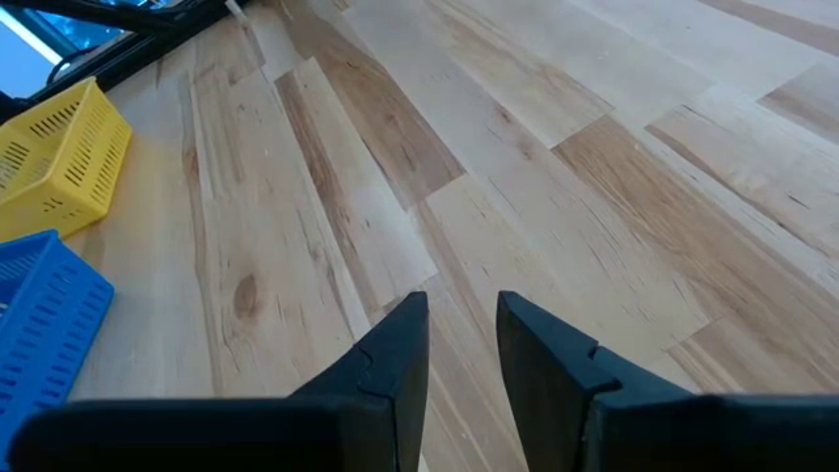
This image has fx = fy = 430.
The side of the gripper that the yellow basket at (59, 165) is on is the left.
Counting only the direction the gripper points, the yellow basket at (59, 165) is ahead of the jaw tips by 23.8 centimeters.
